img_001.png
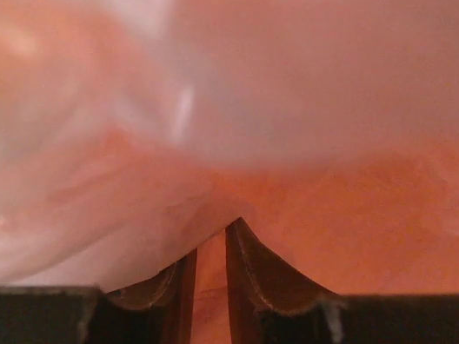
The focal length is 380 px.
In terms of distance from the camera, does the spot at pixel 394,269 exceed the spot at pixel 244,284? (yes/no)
yes

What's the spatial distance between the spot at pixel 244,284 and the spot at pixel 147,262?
approx. 2.6 cm

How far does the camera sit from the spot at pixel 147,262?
approx. 9.4 cm

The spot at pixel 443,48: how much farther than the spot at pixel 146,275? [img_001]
approx. 10.7 cm

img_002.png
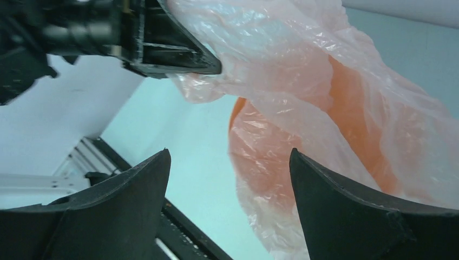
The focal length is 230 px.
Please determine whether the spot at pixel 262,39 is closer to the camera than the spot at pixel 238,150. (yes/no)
yes

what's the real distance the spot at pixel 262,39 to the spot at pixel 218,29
approx. 4.5 cm

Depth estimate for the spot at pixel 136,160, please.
approx. 66.7 cm

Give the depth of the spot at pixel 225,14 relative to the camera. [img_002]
approx. 22.7 cm

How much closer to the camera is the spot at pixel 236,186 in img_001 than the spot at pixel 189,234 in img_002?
36.9 cm

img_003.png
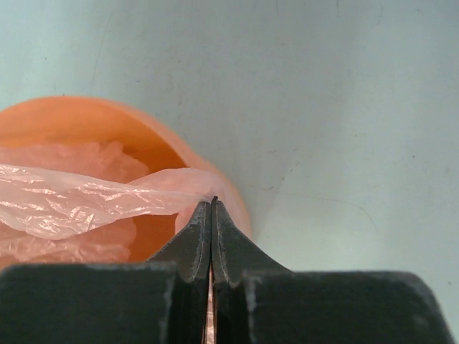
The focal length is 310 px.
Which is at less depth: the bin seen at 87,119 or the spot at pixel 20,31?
the bin seen at 87,119

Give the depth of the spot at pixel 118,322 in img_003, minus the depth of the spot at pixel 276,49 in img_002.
-20.8 cm

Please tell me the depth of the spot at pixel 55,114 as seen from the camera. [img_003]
approx. 21.5 cm

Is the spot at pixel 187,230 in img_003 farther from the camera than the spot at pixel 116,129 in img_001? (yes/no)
no

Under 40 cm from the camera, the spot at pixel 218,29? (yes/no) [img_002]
yes

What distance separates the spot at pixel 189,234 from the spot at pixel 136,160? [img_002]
approx. 26.8 cm

